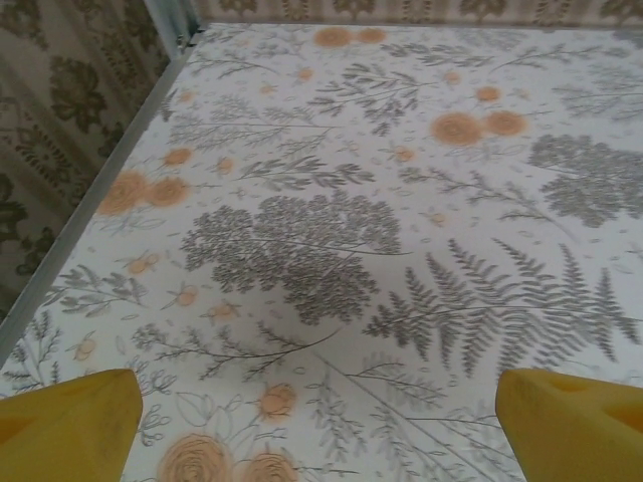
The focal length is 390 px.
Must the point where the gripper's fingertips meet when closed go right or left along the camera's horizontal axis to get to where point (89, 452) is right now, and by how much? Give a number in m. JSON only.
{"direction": "left", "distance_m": 0.048}

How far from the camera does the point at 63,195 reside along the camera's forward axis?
0.363 metres

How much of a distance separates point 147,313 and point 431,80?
31.2 cm

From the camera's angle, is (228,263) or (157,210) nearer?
(228,263)

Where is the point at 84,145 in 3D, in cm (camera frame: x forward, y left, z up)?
(38.3, 23.7, 9.5)

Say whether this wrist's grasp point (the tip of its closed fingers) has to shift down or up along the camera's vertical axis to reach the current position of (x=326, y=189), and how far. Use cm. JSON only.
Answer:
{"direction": "up", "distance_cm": 7.5}

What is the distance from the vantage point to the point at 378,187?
299 millimetres

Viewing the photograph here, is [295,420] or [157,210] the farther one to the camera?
[157,210]

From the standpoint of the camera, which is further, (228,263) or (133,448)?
(228,263)

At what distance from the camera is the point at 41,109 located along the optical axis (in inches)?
13.10

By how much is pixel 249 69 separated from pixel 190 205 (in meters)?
0.175

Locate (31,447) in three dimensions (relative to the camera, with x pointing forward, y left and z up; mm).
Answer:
(62, 47, -33)

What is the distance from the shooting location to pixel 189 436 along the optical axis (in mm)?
215

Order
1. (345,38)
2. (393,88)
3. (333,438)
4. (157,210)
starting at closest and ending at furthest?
(333,438) → (157,210) → (393,88) → (345,38)

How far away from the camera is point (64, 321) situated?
0.260 m

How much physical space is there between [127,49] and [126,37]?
1.2 cm

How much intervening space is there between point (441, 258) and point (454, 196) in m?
0.055

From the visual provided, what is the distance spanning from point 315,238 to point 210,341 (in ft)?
0.322

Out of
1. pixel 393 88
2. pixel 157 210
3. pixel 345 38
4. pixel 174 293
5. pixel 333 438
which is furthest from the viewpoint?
pixel 345 38

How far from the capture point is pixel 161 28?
0.472 meters

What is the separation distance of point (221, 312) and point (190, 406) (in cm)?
5.8

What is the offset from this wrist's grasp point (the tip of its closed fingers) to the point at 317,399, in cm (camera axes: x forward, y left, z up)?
(12.7, 0.6, -5.5)

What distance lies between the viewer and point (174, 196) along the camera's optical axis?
0.312 meters

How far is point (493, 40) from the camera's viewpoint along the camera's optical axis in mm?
388

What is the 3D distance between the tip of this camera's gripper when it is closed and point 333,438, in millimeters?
136

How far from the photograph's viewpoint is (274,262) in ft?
0.889

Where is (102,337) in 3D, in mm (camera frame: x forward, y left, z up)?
(252, 144, -62)
